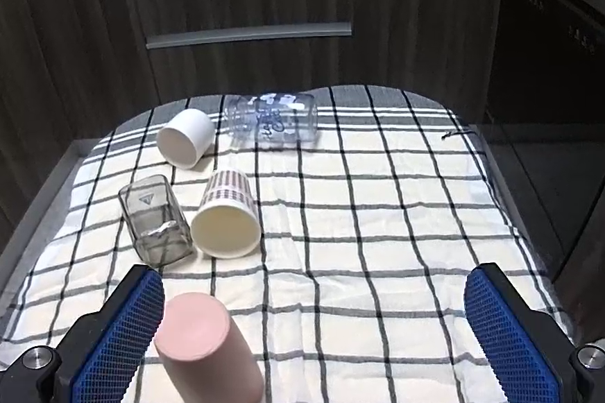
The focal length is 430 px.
If the rule is 'grab the white cup near <186, 138> unless it is closer to the camera than the pink cup near <205, 354>', should the white cup near <186, 138> be grabbed?
(A) yes
(B) no
Answer: A
Which of the white cup near <186, 138> or the pink cup near <205, 354> would a ball rolled straight from the camera at constant speed take longer to hit, if aimed at each in turn?
(A) the white cup
(B) the pink cup
Answer: A
Which side edge, left or right, could the pink cup near <205, 354> reach with the shorter sideways trip?
(A) right
(B) left
Answer: B
If you had to point to where the pink cup near <205, 354> isn't, would you point right or left of centre?
(A) right
(B) left
Answer: A
